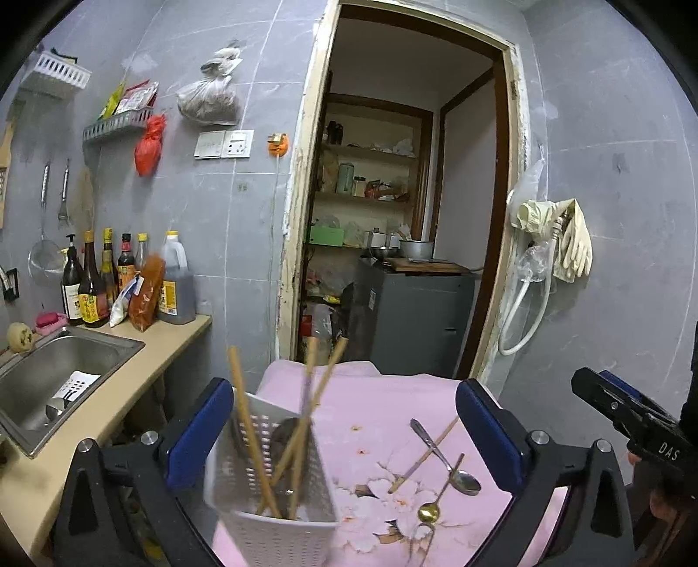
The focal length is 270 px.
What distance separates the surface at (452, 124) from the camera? 143.3 centimetres
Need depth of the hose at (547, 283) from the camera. 63.8 centimetres
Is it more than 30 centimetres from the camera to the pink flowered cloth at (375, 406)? Yes
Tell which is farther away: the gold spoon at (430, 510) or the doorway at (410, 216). The doorway
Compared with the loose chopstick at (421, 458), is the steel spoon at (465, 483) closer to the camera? Yes
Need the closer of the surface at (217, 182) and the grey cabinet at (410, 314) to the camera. The surface at (217, 182)
